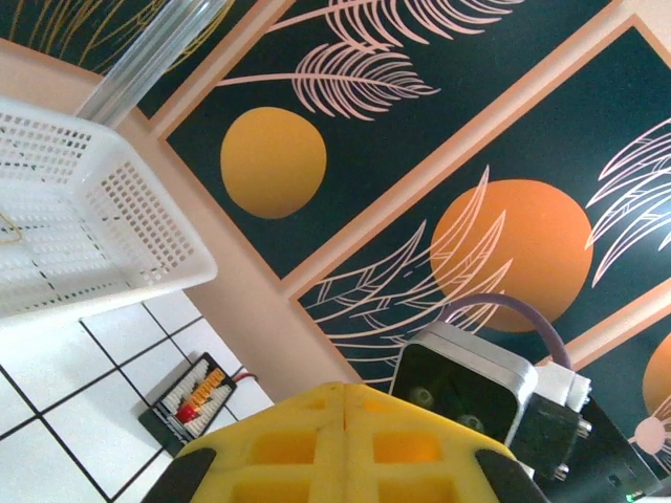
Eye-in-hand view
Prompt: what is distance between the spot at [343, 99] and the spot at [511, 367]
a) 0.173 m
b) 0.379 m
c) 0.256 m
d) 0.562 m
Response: d) 0.562 m

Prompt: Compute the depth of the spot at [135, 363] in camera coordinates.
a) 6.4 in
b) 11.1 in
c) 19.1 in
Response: c) 19.1 in

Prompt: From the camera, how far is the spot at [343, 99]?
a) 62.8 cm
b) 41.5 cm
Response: a) 62.8 cm

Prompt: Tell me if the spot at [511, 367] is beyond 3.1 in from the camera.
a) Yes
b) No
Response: a) Yes

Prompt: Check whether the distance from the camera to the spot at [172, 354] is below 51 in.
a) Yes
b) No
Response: a) Yes

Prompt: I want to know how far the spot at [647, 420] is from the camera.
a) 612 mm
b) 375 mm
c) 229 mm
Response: a) 612 mm

